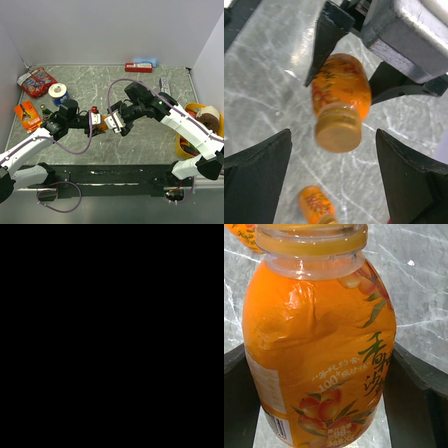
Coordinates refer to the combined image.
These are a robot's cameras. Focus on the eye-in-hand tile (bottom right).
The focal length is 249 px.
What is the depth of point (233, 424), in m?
0.09
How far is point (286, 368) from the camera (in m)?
0.09
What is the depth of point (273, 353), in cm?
8.7
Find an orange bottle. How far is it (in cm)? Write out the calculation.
Location: (317, 347)
Opposite edges: (242, 321), (393, 308)
Size in the image = √((393 − 242)² + (321 − 308)²) = 152 px
Real size ≈ 5.9 cm
Depth = focal length × real size / size in the image = 249 × 5.9 / 152 = 9.7 cm
